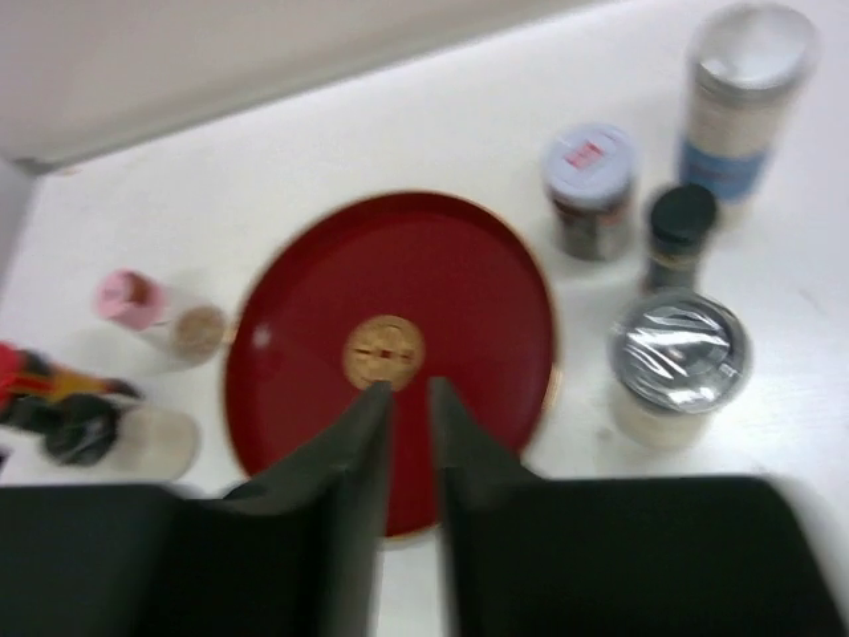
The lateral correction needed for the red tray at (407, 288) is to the left.
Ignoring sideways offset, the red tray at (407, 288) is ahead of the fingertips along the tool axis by 9.6 in.
